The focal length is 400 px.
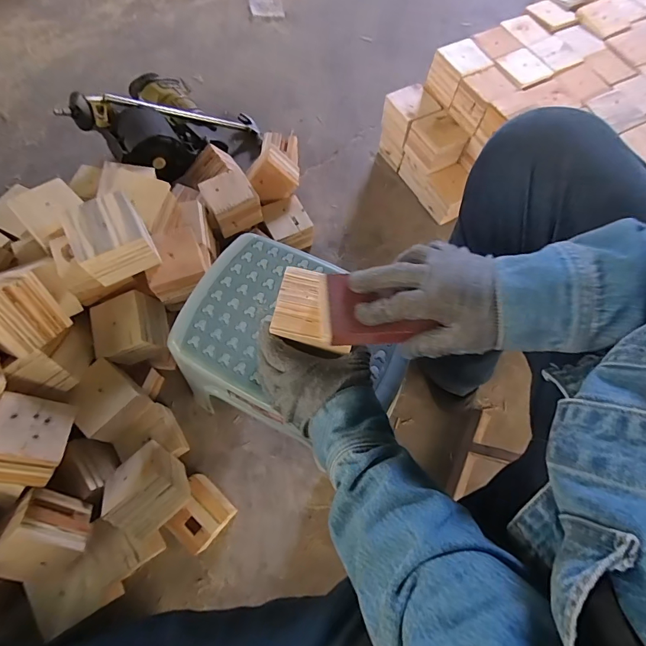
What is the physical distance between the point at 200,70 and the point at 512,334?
122.1 centimetres

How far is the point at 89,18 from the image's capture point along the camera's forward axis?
49.43 inches

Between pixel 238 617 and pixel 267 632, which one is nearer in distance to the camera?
pixel 267 632

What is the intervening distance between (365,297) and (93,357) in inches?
20.11

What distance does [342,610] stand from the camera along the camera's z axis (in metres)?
0.375

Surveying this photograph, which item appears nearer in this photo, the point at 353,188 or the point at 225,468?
the point at 225,468

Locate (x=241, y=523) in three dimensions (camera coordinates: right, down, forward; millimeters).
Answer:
(-151, 369, 733)

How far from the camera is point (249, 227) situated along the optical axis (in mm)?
859

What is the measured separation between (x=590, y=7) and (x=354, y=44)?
0.629 m

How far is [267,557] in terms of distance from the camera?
0.718 metres

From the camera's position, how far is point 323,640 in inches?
13.72

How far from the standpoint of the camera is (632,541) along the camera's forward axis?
0.178m

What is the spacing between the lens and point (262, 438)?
78.9 cm

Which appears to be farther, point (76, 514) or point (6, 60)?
point (6, 60)

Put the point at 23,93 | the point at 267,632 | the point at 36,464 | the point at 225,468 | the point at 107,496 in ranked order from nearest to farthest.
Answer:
1. the point at 267,632
2. the point at 36,464
3. the point at 107,496
4. the point at 225,468
5. the point at 23,93

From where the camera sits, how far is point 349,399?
0.414m

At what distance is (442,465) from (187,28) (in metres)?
1.442

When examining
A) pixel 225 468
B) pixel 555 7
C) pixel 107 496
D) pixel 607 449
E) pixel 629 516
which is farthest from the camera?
pixel 555 7

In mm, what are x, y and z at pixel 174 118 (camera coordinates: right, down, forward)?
(-348, -482, 938)

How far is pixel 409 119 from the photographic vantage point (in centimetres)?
90.2

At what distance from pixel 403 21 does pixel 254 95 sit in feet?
1.954

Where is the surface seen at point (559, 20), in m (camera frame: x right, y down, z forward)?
(0.546, -0.699, 0.923)

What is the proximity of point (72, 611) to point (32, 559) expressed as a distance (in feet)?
0.423
